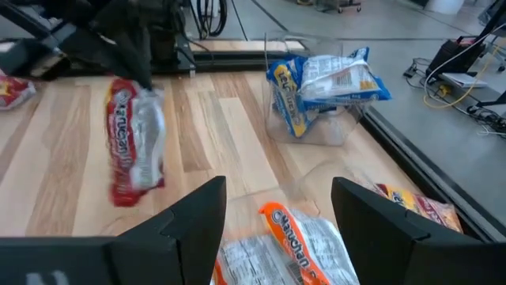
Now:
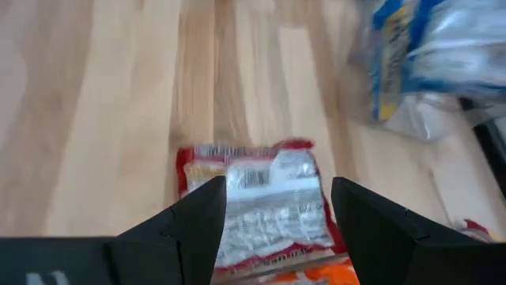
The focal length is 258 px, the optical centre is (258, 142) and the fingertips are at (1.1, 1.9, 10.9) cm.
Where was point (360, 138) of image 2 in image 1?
[288, 151]
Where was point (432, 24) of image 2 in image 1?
[305, 71]
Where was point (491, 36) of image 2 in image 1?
[333, 70]
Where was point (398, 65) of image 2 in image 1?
[292, 100]
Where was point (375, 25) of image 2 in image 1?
[272, 80]
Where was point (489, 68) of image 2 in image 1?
[336, 86]
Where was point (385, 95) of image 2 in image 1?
[293, 119]
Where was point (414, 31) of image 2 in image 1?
[297, 78]
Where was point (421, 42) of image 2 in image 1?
[302, 83]
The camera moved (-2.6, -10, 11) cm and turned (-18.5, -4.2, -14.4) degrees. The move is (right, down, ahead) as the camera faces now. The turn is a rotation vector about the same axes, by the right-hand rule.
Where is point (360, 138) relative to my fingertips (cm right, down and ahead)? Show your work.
Same point in image 1: (288, 151)
Lens distortion: small
Without the rotation = (288, 151) rotated by (18.5, 4.2, 14.4) degrees = (316, 76)
Shift in y = 76 − 138 = -62 px
Pixels from centre = 76 − 142 = -66 px
Depth = (focal length × move down − pixels from centre × move ahead) ÷ shift = (258 × (-10) − (-66) × 11) ÷ (-62) = (-2580 − (-726)) ÷ (-62) = -1854 ÷ (-62) = 29.9 cm
Right of the camera ≈ 12.0 cm
Down from the camera ≈ -0.6 cm
Offset = (right, down, depth) − fingertips = (12.0, -0.6, 29.9) − (1.1, 1.9, 10.9) = (10.9, -2.5, 19.0) cm
Is that point where the fingertips would close? no
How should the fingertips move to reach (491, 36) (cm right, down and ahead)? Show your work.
Same point in image 1: (333, 70)
Lens distortion: small
Without the rotation = (333, 70) rotated by (18.5, 4.2, 14.4) degrees = (397, -6)
Shift in x = 397 − 491 = -94 px
Pixels from centre = 397 − 258 = 139 px
Depth = (focal length × move right − pixels from centre × move ahead) ÷ shift = (258 × (-2.6) − 139 × 11) ÷ (-94) = (-670.8 − 1529) ÷ (-94) = -2199.8 ÷ (-94) = 23.4 cm
Right of the camera ≈ 21.4 cm
Down from the camera ≈ -9.8 cm
Offset = (right, down, depth) − fingertips = (21.4, -9.8, 23.4) − (1.1, 1.9, 10.9) = (20.3, -11.7, 12.5) cm
Is that point where the fingertips would close? no
